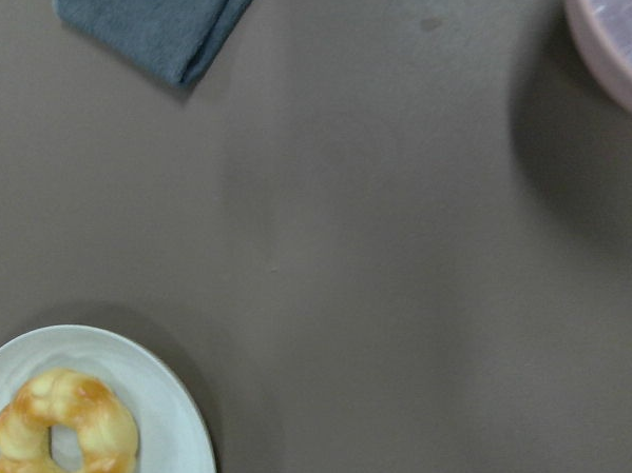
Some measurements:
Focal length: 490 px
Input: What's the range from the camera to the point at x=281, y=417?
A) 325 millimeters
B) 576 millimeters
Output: A
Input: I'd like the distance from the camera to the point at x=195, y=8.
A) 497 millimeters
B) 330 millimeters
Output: B
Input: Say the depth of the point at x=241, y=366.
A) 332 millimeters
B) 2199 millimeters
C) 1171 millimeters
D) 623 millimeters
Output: A
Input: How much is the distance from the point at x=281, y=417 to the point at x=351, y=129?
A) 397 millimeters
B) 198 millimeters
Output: B
